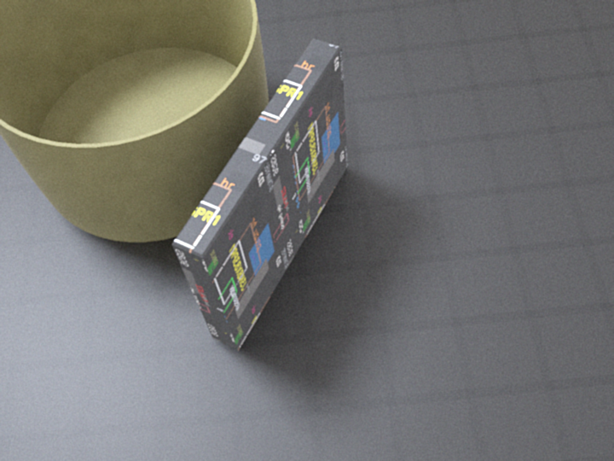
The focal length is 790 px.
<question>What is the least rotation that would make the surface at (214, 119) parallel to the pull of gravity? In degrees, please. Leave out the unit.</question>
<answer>0</answer>
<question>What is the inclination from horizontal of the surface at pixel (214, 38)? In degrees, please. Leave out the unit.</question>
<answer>87</answer>
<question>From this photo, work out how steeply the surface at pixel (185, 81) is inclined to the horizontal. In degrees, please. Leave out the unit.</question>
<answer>0</answer>
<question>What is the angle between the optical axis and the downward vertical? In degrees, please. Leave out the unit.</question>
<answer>32</answer>
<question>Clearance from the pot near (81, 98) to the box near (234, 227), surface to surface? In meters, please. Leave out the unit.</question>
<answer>0.022</answer>
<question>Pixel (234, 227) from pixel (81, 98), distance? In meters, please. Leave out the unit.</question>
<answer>0.172</answer>
